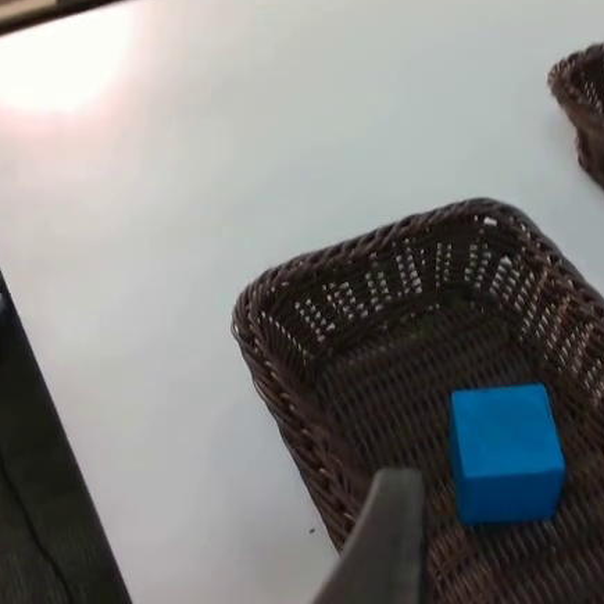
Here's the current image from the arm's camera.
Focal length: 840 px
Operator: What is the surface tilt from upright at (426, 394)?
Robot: 89°
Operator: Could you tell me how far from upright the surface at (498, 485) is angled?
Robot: 1°
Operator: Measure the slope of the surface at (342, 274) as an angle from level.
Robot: 79°
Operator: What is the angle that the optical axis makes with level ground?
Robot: 48°
